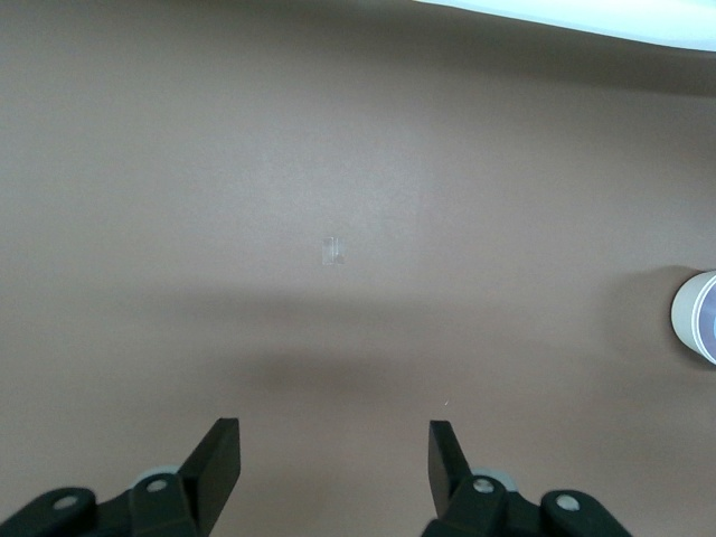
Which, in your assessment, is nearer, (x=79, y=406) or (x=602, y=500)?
(x=79, y=406)

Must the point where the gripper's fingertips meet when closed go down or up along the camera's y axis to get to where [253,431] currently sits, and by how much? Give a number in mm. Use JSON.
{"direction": "down", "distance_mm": 116}

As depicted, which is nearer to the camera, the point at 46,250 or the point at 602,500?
the point at 46,250

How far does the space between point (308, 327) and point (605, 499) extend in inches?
16.81

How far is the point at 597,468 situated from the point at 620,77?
1.529 ft

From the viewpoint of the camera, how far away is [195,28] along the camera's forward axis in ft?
1.473

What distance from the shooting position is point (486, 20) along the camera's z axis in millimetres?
474

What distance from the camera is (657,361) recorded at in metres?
0.526

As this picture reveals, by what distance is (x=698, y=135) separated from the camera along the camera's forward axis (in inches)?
19.97

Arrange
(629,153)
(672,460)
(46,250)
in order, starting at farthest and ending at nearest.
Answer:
1. (672,460)
2. (629,153)
3. (46,250)

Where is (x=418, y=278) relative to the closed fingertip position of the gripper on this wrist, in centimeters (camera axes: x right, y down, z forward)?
(7.5, -5.7, 32.7)

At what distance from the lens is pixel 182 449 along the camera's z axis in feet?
1.581

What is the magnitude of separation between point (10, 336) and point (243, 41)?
0.398m

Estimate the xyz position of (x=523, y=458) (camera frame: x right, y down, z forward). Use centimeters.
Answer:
(19.5, 22.3, 51.9)

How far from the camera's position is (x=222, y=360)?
47.8 centimetres

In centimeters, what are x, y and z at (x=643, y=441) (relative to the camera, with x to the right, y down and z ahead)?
(35.0, 20.8, 53.2)

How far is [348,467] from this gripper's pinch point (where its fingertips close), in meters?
0.373

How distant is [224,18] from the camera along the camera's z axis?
0.451 meters

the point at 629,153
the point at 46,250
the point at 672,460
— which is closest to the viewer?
the point at 46,250

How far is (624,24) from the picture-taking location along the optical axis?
471 millimetres

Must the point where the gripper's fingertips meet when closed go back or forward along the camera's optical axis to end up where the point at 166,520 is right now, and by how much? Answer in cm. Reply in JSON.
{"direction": "back", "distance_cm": 7.2}

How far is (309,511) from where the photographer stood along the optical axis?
500 millimetres

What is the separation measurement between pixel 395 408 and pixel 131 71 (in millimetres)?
464

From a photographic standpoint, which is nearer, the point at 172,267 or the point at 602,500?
the point at 172,267

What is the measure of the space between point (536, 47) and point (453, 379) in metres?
0.388

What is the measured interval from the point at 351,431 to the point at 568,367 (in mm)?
269

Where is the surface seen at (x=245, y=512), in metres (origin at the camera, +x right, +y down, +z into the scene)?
(-0.133, 0.275, 0.494)
